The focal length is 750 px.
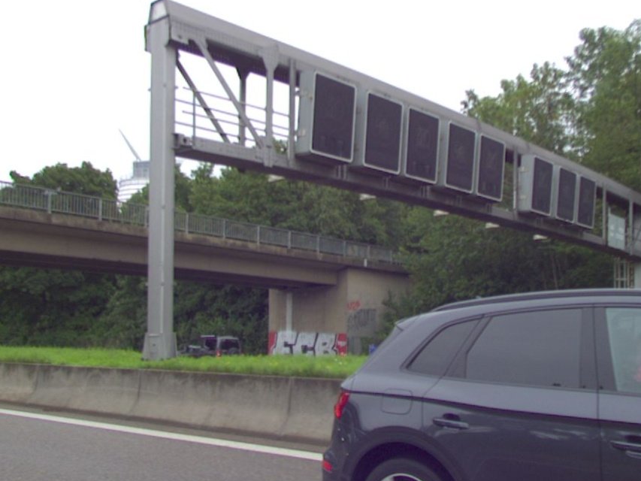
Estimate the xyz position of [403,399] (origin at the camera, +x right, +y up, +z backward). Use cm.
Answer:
(47, -86, -411)

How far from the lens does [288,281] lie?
4340 cm

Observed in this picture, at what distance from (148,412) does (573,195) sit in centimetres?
2025

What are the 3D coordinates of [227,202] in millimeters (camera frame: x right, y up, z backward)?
(-7266, 2838, -59238)

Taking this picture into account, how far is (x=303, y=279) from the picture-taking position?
44317mm

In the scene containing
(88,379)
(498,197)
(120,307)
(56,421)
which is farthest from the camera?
(120,307)

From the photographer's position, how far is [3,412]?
1368 cm

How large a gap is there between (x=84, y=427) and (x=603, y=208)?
82.3ft

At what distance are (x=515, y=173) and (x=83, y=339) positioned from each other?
56413mm

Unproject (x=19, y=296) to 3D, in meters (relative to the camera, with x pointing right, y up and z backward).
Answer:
(-30.91, -5.66, -77.27)

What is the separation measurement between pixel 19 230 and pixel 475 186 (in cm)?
1950

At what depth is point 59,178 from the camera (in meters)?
78.2

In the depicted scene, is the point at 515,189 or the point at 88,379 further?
the point at 515,189

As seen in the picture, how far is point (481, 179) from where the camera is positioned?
22838 millimetres

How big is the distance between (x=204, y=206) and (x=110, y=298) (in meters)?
17.0

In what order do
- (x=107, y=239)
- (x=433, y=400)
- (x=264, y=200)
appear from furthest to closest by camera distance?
(x=264, y=200), (x=107, y=239), (x=433, y=400)

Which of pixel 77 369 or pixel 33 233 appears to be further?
pixel 33 233

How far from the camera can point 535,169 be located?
83.3 feet

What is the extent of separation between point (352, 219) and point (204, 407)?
4869 centimetres

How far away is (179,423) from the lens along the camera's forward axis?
35.9 feet

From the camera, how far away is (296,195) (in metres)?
63.0

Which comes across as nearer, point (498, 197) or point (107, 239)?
point (498, 197)

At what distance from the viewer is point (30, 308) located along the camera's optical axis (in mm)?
76446
